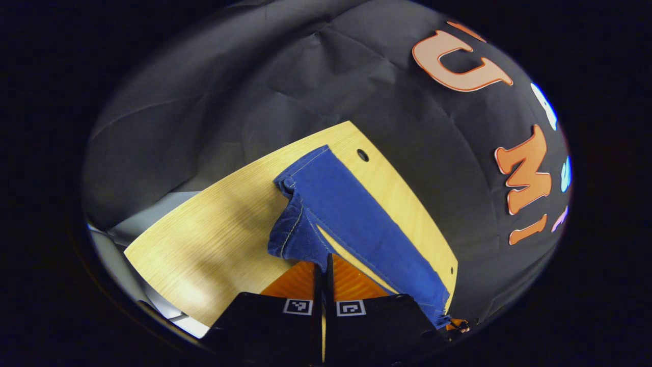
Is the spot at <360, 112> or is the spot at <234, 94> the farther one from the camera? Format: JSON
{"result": "spot at <360, 112>"}
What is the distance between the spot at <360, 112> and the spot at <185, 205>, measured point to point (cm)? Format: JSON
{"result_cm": 66.5}
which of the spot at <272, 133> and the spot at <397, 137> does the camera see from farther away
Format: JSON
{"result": "spot at <272, 133>"}
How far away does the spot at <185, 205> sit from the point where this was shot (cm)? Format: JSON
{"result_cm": 16.6}
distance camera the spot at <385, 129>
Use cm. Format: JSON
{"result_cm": 58.4}
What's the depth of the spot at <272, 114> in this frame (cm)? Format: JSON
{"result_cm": 61.3}
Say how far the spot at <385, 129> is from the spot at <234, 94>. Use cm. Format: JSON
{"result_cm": 61.7}
